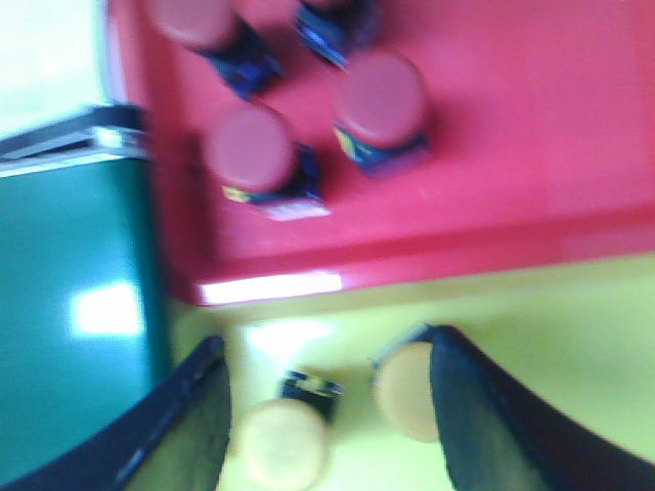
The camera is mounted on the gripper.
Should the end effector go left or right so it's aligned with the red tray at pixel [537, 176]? Right
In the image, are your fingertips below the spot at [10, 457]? No
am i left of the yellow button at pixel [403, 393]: Yes
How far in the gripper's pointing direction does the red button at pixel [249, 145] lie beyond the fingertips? 115 mm
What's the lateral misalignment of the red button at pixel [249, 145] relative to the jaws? 36 mm left
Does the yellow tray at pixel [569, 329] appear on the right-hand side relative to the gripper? Yes
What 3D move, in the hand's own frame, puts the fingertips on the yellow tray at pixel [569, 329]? 125 mm right, 70 mm down, 135 mm forward
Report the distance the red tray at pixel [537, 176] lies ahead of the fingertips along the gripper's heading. 170 mm
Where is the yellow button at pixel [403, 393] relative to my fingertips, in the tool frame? 29 mm right, 62 mm down, 72 mm forward
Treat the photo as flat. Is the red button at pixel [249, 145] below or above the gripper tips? Above
